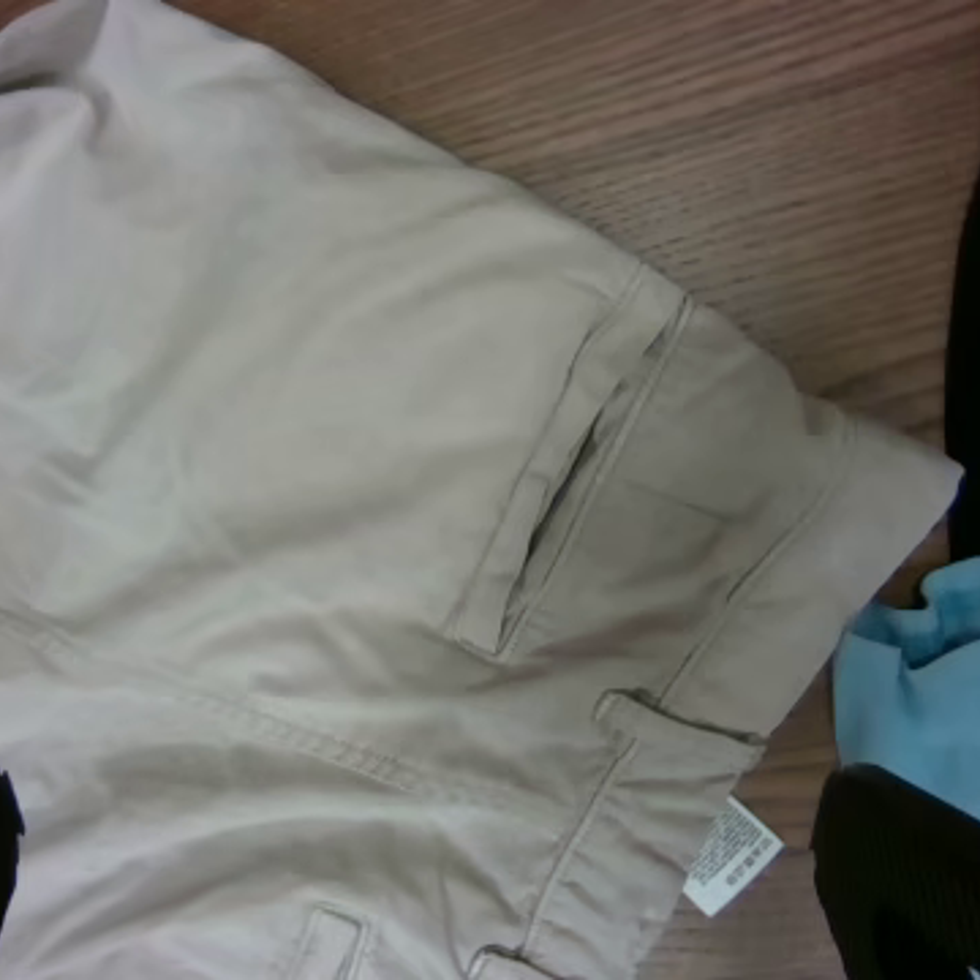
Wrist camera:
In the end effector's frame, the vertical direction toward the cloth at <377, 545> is down.
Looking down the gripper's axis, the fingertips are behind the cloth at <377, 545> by 20.1 centimeters.
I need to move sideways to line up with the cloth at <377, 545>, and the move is 1.4 centimeters left.
